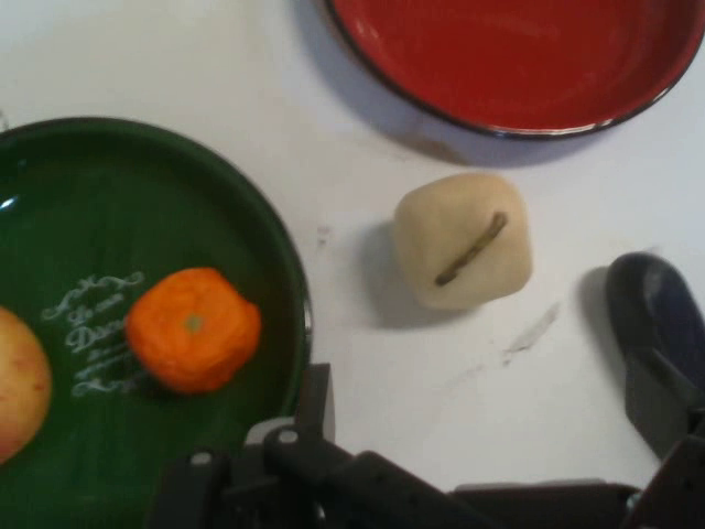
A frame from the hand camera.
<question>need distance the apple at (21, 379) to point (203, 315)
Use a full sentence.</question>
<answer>The direct distance between the apple at (21, 379) and point (203, 315) works out to 8.0 centimetres.</answer>
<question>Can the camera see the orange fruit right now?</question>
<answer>yep</answer>
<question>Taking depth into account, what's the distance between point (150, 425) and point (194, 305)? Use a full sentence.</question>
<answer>The segment joining point (150, 425) and point (194, 305) has a length of 7.6 centimetres.</answer>
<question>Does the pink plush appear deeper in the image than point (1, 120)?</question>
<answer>This photo doesn't show any pink plush.</answer>
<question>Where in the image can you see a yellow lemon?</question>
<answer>The camera can't see the yellow lemon from here.</answer>
